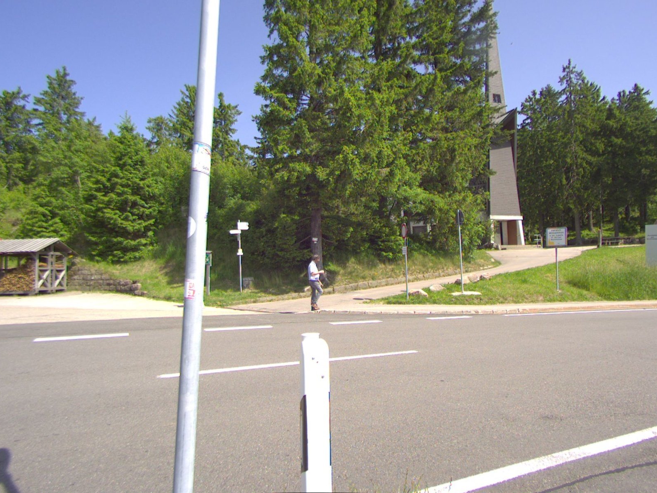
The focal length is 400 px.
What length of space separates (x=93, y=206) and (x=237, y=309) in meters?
14.9

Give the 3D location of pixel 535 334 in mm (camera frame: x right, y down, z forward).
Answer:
(4133, 1685, 8155)

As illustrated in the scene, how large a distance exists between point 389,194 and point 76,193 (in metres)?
19.8

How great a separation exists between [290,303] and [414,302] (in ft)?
15.3

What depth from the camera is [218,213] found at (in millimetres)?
24656

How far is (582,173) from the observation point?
189ft

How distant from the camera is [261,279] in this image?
19177 millimetres

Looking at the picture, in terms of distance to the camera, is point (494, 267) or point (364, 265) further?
point (494, 267)

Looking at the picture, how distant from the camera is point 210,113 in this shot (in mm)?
1343

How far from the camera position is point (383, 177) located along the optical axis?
56.5 feet

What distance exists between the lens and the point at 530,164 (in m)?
55.2

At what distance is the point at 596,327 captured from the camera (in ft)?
30.1

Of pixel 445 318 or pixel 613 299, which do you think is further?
pixel 613 299

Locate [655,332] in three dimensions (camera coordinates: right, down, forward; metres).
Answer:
(6.72, 1.70, 8.46)

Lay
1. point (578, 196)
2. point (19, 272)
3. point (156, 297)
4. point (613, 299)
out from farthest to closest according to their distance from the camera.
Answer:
point (578, 196) > point (19, 272) > point (156, 297) > point (613, 299)

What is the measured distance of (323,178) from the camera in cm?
1664

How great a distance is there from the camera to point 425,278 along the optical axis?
66.7ft

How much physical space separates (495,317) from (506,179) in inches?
1356

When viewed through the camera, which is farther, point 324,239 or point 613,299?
point 324,239

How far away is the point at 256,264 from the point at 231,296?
4.61m

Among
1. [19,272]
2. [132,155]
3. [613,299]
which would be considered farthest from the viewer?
[132,155]

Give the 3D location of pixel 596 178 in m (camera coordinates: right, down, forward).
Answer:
(40.16, -9.71, 61.49)

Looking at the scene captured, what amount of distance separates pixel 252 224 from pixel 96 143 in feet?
45.6
